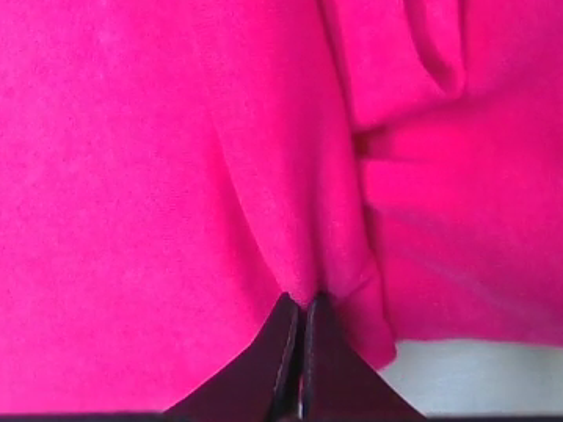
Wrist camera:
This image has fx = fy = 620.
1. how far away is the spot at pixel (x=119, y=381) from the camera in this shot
0.193 m
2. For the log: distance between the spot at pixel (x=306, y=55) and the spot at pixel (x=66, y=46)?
0.075 m
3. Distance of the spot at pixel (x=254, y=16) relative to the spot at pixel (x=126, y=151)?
0.061 m
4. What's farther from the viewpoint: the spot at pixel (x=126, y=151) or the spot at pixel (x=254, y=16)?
The spot at pixel (x=126, y=151)
